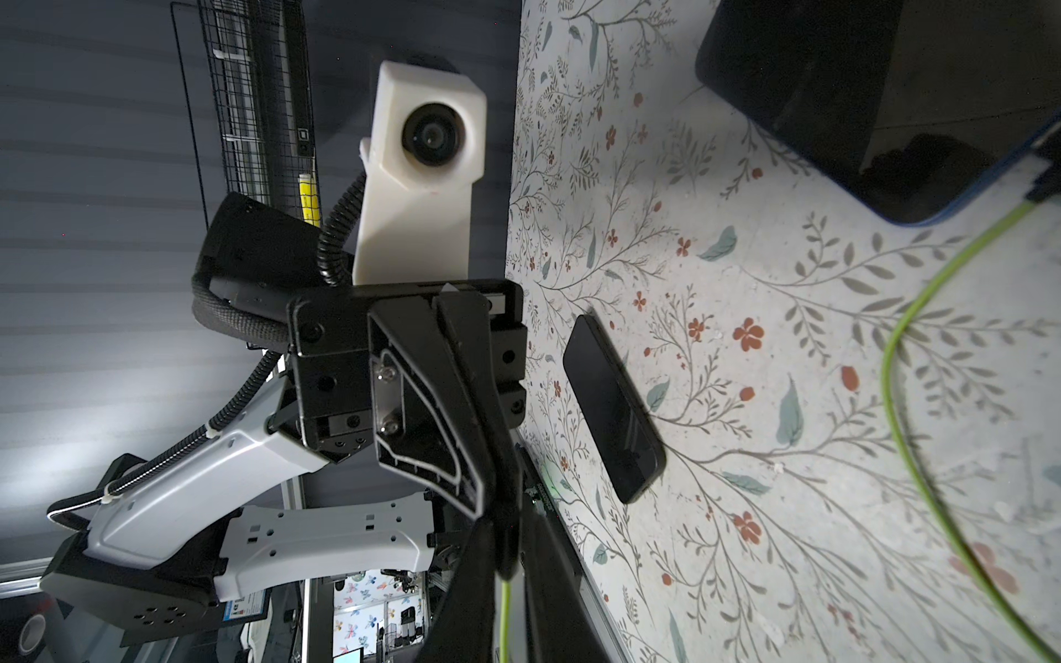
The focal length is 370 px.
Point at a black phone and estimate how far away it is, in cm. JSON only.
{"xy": [628, 440], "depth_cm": 28.6}
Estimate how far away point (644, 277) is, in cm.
27.4
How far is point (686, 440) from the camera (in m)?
0.238
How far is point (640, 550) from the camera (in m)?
0.288
